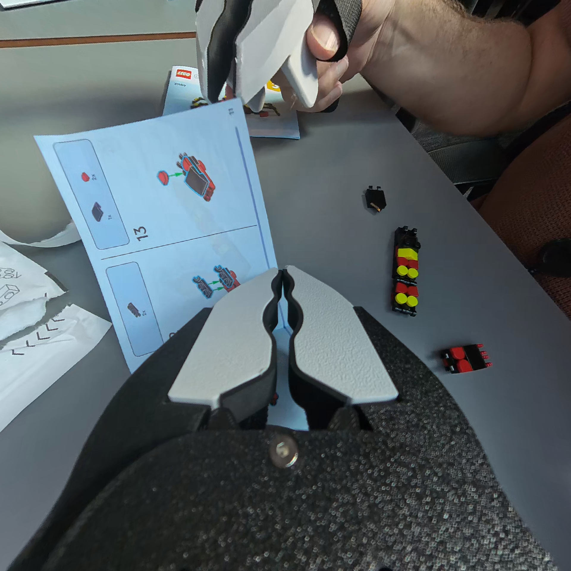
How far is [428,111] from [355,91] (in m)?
0.09

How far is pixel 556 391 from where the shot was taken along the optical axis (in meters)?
0.17

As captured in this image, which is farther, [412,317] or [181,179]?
[412,317]

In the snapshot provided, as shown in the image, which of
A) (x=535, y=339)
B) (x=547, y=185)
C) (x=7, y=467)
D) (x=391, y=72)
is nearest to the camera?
(x=7, y=467)

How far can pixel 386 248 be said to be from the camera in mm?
205

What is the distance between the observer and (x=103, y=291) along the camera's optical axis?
0.14 m

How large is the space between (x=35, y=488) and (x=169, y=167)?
0.579ft

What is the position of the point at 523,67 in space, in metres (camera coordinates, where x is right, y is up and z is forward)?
(0.245, 0.225, 0.247)

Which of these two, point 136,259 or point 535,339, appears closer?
point 136,259

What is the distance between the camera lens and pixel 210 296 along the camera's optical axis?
147mm

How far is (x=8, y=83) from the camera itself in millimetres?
230

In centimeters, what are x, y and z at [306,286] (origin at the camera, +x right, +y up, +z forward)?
(0.9, 0.0, 10.7)

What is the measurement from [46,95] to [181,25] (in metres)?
0.19

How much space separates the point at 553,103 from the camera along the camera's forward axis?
260mm

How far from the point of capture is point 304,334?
8.2cm

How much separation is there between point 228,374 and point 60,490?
134mm

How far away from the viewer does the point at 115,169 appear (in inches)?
4.96

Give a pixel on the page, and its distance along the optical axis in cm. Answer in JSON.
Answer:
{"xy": [173, 197], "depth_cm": 13.2}
